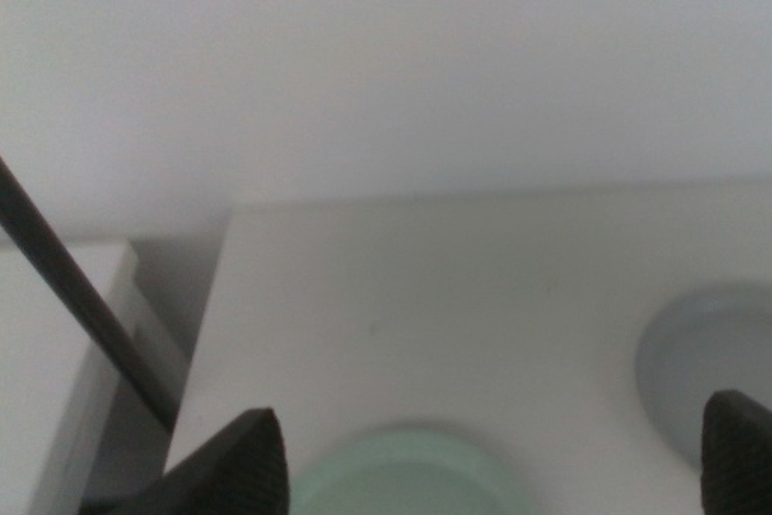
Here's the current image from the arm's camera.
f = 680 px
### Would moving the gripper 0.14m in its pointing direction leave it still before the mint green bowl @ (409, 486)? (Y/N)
Y

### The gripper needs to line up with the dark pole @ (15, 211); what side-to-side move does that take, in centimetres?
left 24.1cm

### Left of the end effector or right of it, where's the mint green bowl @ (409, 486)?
left

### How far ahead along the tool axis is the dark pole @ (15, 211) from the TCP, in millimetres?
243mm

